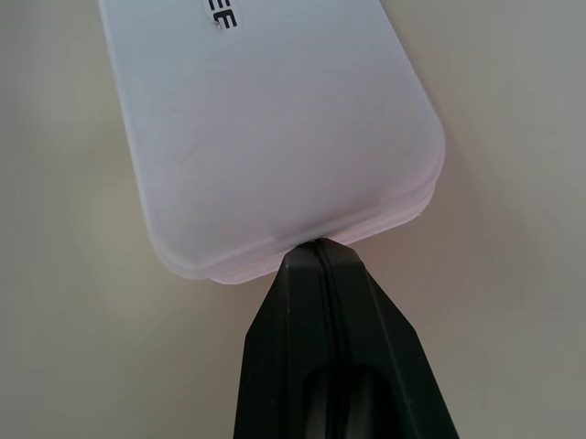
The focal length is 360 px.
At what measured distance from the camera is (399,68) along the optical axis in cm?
9.7

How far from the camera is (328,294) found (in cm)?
6.8

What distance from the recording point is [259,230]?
0.09 metres

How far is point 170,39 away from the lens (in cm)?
10.1

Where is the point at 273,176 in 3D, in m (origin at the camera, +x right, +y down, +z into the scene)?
(-0.004, -0.011, 0.089)

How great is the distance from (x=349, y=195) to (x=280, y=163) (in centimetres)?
1.9

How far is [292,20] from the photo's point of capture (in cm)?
9.9

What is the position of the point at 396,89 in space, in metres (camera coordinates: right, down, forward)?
(0.029, -0.034, 0.094)

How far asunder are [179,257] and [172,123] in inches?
1.40

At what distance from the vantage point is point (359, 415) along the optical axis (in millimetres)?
59

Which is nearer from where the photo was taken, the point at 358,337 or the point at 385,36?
the point at 358,337

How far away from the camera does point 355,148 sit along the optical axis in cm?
8.9

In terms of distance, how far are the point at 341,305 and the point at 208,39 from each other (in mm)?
81

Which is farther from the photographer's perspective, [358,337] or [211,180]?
[211,180]

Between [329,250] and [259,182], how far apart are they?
24 millimetres

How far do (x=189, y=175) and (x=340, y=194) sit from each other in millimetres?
38

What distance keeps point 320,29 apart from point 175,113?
45 millimetres

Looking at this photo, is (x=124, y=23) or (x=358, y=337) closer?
(x=358, y=337)

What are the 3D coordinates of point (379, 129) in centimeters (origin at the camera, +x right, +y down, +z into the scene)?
(2.3, -2.2, 9.0)

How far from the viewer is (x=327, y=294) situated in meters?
0.07

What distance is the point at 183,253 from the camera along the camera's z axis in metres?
0.09
